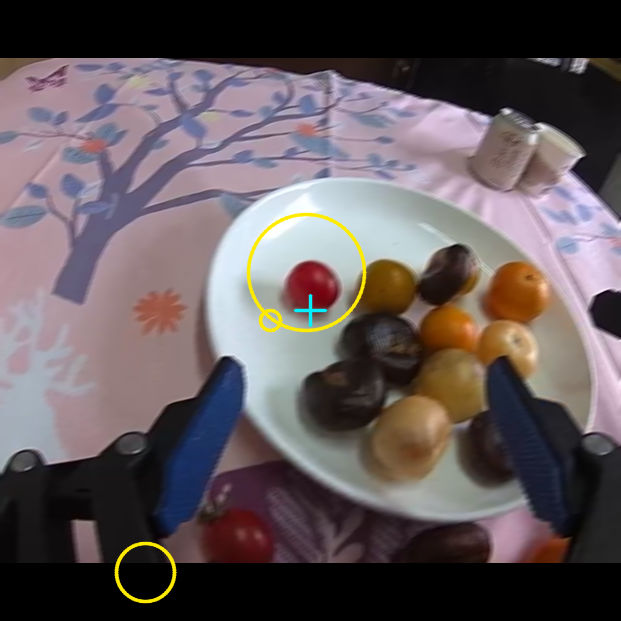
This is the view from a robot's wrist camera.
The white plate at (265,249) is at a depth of 0.255 meters.
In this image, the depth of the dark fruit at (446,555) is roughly 0.144 meters.
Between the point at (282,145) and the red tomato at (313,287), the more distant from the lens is the point at (282,145).
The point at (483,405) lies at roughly 0.198 meters from the camera.
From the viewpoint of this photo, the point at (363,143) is 0.426 meters away.
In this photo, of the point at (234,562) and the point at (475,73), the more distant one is the point at (475,73).
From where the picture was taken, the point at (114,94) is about 0.377 meters away.
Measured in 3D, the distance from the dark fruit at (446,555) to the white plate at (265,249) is 0.201 meters.
